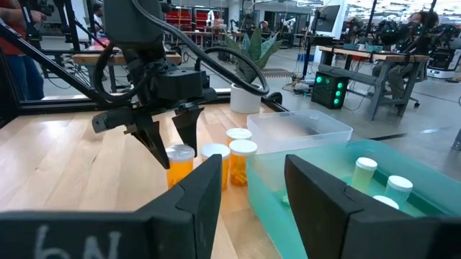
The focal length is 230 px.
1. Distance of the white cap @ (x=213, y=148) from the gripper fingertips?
The gap is 26.6 cm.
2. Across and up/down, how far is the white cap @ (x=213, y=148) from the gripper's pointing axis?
Shift 3.9 cm to the left and 10.4 cm down.
